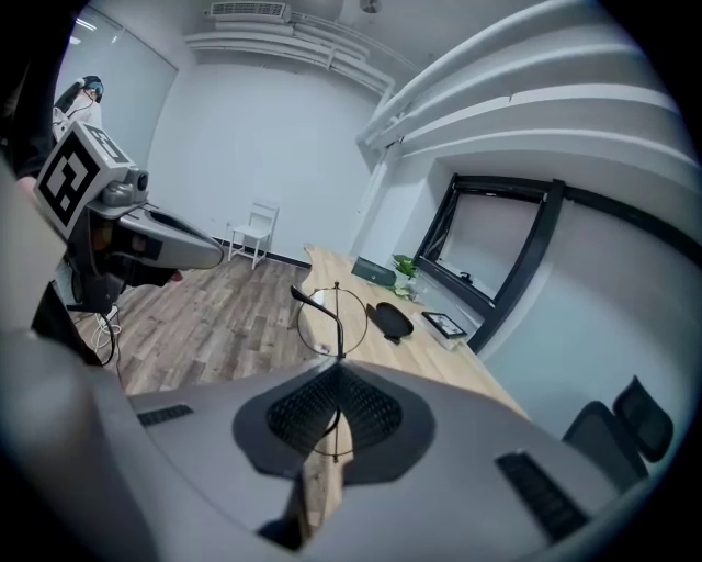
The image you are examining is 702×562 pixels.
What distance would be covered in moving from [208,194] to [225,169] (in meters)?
0.423

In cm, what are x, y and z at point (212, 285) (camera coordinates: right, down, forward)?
(-129.8, 5.3, 136.2)

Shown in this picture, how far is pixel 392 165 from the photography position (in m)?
1.679

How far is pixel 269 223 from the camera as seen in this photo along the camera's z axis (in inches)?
82.44

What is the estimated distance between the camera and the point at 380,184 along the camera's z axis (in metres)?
1.735

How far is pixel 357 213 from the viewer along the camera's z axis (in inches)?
85.45

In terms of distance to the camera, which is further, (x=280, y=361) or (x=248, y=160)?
(x=248, y=160)

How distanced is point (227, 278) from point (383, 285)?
5.323ft

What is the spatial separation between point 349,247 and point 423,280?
1042 millimetres

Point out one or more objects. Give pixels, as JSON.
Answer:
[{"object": "glasses", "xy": [330, 318]}]

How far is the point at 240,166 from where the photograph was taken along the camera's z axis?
1.691 m

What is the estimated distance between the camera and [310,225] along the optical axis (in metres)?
2.189

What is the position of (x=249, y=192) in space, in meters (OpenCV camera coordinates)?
(-1.267, -1.169, 1.865)

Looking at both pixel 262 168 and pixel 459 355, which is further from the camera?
pixel 262 168

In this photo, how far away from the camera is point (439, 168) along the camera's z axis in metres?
1.186

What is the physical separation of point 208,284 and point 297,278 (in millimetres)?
1084

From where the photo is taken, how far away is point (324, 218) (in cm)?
217.0

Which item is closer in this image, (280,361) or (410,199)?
(280,361)
